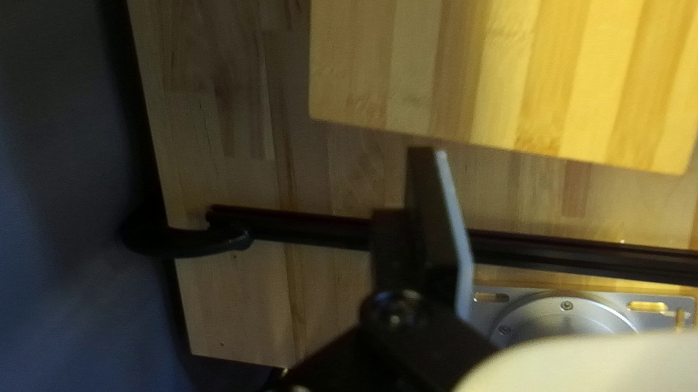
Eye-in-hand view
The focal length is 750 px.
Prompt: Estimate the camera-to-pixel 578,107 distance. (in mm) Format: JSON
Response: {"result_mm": 356}

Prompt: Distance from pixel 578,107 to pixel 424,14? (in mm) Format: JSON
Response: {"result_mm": 87}

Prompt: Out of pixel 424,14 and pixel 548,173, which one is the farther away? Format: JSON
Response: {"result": "pixel 548,173"}

